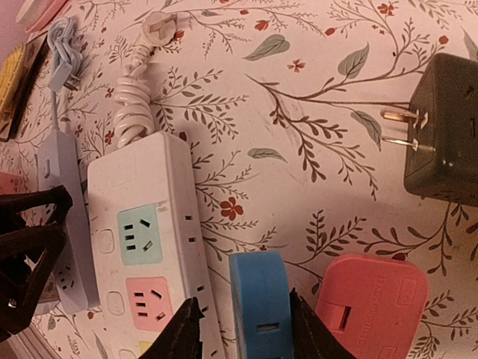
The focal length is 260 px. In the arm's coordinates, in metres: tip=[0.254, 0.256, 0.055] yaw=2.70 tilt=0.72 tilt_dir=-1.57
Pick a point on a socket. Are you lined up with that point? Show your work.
Socket: pixel (442, 168)
Going straight down, the gripper lands at: (272, 283)
Error right in the picture ≈ 0.080 m
Error up in the picture ≈ 0.049 m
Picture right, in the arm's axes = (cos(yaw), sin(yaw)) = (cos(2.70), sin(2.70)) = (-0.904, 0.427)
Picture up, in the arm's axes = (-sin(yaw), cos(yaw)) = (-0.427, -0.904)
Move = error right * picture right + error up * picture up = 0.080 * (-0.904, 0.427) + 0.049 * (-0.427, -0.904) = (-0.093, -0.010) m
Target = tip + move = (0.254, 0.256) + (-0.093, -0.010) = (0.161, 0.246) m
Length of the move = sqrt((-0.093)^2 + (-0.010)^2) = 0.094 m
Lined up (within 0.02 m)? 0.094 >= 0.02, so no
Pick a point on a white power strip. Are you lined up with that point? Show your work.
White power strip: pixel (146, 237)
Going straight down, the gripper lands at: (272, 283)
Error right in the picture ≈ -0.065 m
Error up in the picture ≈ 0.028 m
Picture right, in the arm's axes = (cos(yaw), sin(yaw)) = (cos(2.70), sin(2.70)) = (-0.904, 0.427)
Picture up, in the arm's axes = (-sin(yaw), cos(yaw)) = (-0.427, -0.904)
Move = error right * picture right + error up * picture up = -0.065 * (-0.904, 0.427) + 0.028 * (-0.427, -0.904) = (0.047, -0.053) m
Target = tip + move = (0.254, 0.256) + (0.047, -0.053) = (0.301, 0.203) m
Length of the move = sqrt(0.047^2 + (-0.053)^2) = 0.071 m
Lined up (within 0.02 m)? 0.071 >= 0.02, so no
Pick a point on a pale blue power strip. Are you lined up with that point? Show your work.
Pale blue power strip: pixel (261, 303)
Going straight down, the gripper lands at: (272, 283)
Error right in the picture ≈ 0.014 m (measured parallel to the ground, though from here the point appears left of the landing spot)
Error up in the picture ≈ 0.010 m (measured parallel to the ground, though from here the point appears below the landing spot)
Picture right, in the arm's axes = (cos(yaw), sin(yaw)) = (cos(2.70), sin(2.70)) = (-0.904, 0.427)
Picture up, in the arm's axes = (-sin(yaw), cos(yaw)) = (-0.427, -0.904)
Move = error right * picture right + error up * picture up = 0.014 * (-0.904, 0.427) + 0.010 * (-0.427, -0.904) = (-0.017, -0.003) m
Target = tip + move = (0.254, 0.256) + (-0.017, -0.003) = (0.237, 0.253) m
Length of the move = sqrt((-0.017)^2 + (-0.003)^2) = 0.017 m
Lined up (within 0.02 m)? 0.017 < 0.02, so yes
